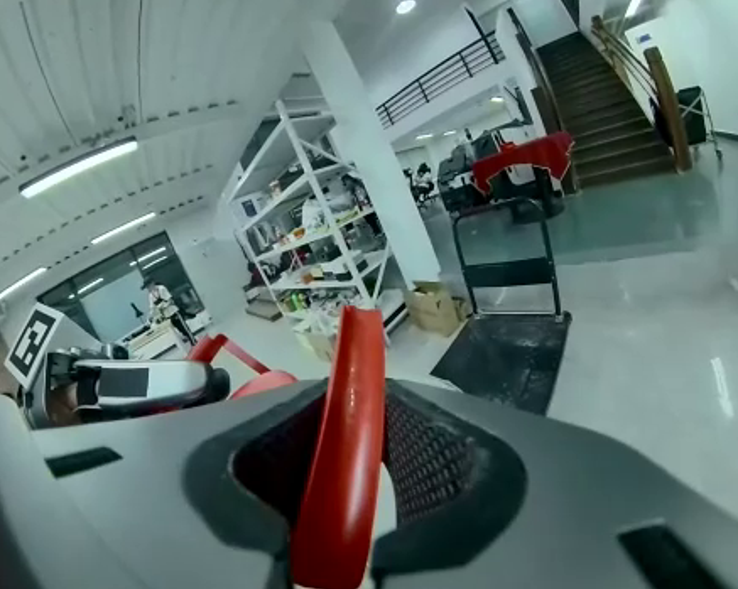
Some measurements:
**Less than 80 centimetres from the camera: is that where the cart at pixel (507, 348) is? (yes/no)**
no

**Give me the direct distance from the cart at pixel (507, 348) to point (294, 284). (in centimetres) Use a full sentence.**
The segment joining the cart at pixel (507, 348) and point (294, 284) has a length of 203.2 centimetres.

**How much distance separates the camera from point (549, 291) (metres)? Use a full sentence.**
The range from the camera to point (549, 291) is 1.534 metres.

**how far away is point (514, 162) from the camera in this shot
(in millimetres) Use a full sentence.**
The camera is separated from point (514, 162) by 1808 millimetres.

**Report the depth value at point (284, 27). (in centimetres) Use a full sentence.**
From the lens, point (284, 27) is about 137.3 centimetres away.

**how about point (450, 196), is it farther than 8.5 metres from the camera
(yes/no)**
no

